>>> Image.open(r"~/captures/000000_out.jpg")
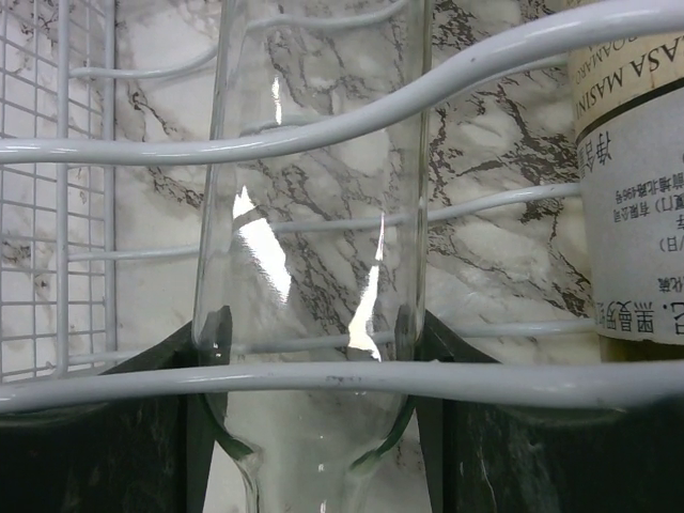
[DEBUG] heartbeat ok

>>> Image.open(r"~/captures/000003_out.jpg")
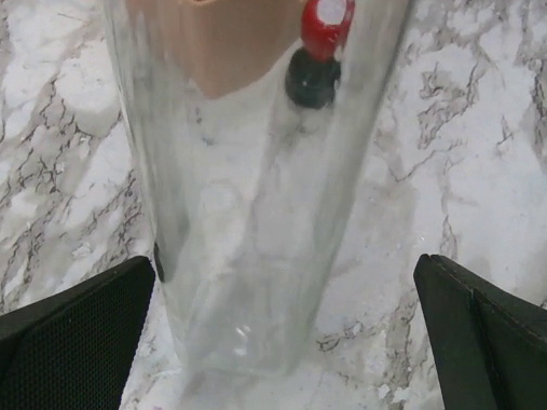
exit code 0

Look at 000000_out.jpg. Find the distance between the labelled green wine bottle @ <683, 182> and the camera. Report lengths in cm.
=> Roughly 8.1 centimeters
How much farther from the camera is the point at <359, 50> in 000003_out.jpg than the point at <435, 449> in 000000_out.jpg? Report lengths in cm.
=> 22.1 centimeters
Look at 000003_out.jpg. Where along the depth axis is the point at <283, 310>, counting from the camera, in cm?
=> Roughly 27.3 centimeters
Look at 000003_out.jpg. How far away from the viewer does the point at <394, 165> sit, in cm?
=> Roughly 31.3 centimeters
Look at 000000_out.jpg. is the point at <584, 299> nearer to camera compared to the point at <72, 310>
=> Yes
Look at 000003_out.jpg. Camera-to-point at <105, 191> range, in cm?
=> Roughly 29.1 centimeters
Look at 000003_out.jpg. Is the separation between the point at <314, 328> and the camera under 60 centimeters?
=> Yes
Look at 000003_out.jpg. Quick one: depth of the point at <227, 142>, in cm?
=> Roughly 30.5 centimeters
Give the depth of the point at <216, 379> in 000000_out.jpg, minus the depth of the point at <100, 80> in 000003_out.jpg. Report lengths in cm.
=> -23.8 centimeters
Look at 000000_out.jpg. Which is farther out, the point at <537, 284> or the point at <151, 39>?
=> The point at <151, 39>
